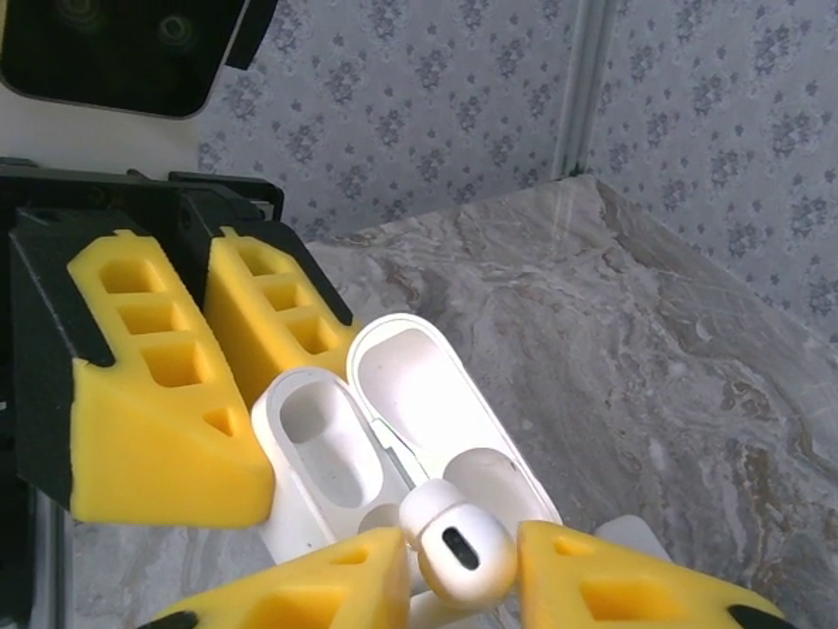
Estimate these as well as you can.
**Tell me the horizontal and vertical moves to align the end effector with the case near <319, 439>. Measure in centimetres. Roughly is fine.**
left 3 cm, then up 1 cm

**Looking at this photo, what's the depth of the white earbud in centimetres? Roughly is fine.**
9 cm

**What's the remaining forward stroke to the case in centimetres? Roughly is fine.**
2 cm

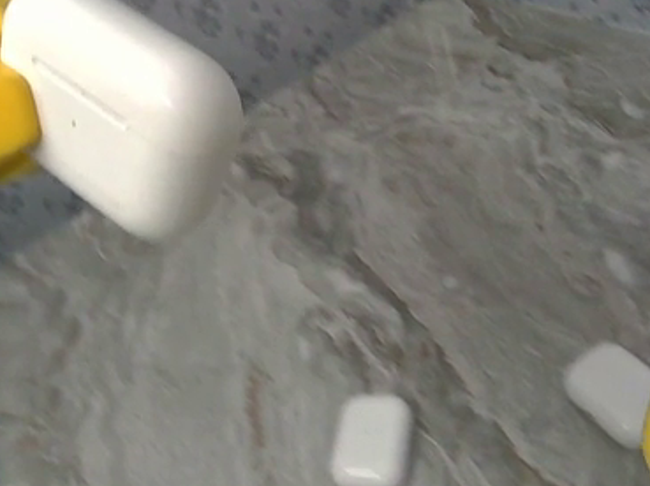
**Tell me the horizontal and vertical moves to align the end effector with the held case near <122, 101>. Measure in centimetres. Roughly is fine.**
left 4 cm, then up 2 cm

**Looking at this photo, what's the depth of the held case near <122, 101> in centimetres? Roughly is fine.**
14 cm

